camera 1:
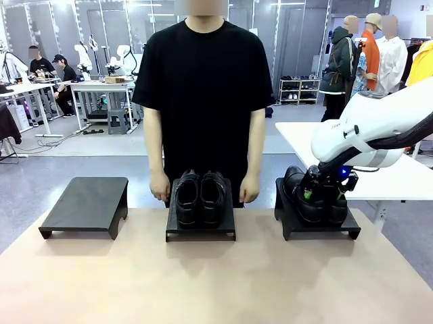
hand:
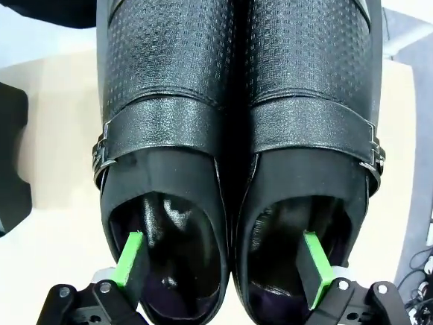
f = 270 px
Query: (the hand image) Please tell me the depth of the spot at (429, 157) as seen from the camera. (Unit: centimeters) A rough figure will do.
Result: ~109 centimetres
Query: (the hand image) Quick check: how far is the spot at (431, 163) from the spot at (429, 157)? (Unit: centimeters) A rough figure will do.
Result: ~3 centimetres
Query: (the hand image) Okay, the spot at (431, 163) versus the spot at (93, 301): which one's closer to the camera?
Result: The spot at (93, 301)
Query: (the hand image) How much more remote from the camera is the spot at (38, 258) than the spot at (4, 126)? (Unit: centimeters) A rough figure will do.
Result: ~5 centimetres
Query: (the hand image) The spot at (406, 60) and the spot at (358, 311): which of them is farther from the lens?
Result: The spot at (406, 60)
